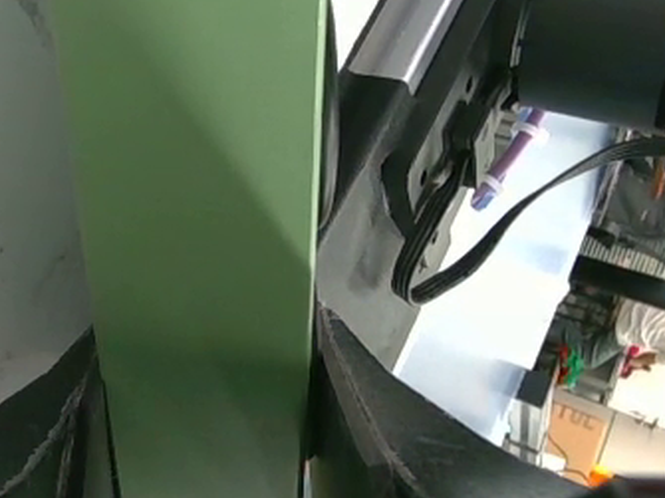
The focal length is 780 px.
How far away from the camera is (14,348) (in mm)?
124

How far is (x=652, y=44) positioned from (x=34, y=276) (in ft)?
0.730

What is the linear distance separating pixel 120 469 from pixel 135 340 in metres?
0.023

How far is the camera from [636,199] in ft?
12.279

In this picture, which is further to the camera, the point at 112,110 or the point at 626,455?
the point at 626,455

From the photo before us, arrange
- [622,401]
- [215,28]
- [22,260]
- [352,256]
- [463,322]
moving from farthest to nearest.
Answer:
[622,401]
[463,322]
[352,256]
[22,260]
[215,28]

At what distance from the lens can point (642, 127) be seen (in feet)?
0.947

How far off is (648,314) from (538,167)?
425.2 centimetres

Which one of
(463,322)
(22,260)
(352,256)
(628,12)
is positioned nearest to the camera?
(22,260)

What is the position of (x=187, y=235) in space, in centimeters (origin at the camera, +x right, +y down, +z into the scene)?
(-1.8, -0.2, 9.4)

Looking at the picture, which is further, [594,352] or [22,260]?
[594,352]

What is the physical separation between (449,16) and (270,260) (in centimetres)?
19.0

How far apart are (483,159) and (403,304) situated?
0.063m

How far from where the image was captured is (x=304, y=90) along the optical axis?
0.284 ft

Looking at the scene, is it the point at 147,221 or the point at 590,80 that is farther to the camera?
the point at 590,80

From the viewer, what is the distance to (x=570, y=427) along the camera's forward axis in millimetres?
3937

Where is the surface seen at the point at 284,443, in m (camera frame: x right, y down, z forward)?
(-0.007, 0.029, 0.115)

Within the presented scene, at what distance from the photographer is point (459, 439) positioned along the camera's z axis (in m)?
0.088

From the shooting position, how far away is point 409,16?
257 millimetres

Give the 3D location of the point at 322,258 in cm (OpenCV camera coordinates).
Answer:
(-0.3, 0.3, 22.7)

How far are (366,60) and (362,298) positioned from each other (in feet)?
0.256

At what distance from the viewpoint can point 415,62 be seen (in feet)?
0.822

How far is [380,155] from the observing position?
0.245 meters
